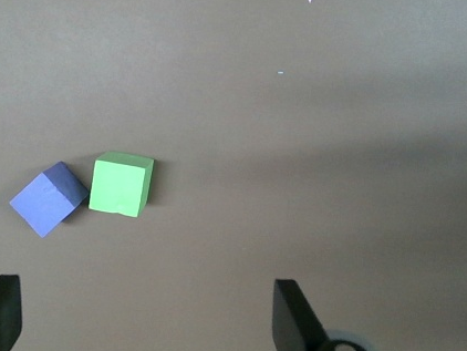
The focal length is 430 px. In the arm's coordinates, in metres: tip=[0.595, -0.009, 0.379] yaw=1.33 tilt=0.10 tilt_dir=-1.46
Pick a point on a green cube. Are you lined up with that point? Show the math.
Green cube: pixel (121, 175)
Where the gripper would land: (196, 149)
Offset right in the picture ≈ -0.085 m
Offset up in the picture ≈ -0.022 m
Picture right, in the arm's axes = (cos(yaw), sin(yaw)) = (cos(1.33), sin(1.33)) = (0.238, 0.971)
Picture up, in the arm's axes = (-sin(yaw), cos(yaw)) = (-0.971, 0.238)
Move = offset right × picture right + offset up × picture up = -0.085 × (0.238, 0.971) + (-0.022) × (-0.971, 0.238) = (0.001, -0.088) m
Target = tip + move = (0.595, -0.009) + (0.001, -0.088) = (0.596, -0.097) m
Length of the move = √(0.001² + (-0.088)²) = 0.088 m
Lined up (within 0.02 m)? 0.088 ≥ 0.02, so no
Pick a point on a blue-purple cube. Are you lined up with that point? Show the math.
Blue-purple cube: pixel (54, 194)
Where the gripper would land: (196, 149)
Offset right in the picture ≈ -0.167 m
Offset up in the picture ≈ -0.045 m
Picture right, in the arm's axes = (cos(yaw), sin(yaw)) = (cos(1.33), sin(1.33)) = (0.238, 0.971)
Picture up, in the arm's axes = (-sin(yaw), cos(yaw)) = (-0.971, 0.238)
Move = offset right × picture right + offset up × picture up = -0.167 × (0.238, 0.971) + (-0.045) × (-0.971, 0.238) = (0.004, -0.173) m
Target = tip + move = (0.595, -0.009) + (0.004, -0.173) = (0.599, -0.182) m
Length of the move = √(0.004² + (-0.173)²) = 0.173 m
Lined up (within 0.02 m)? 0.173 ≥ 0.02, so no
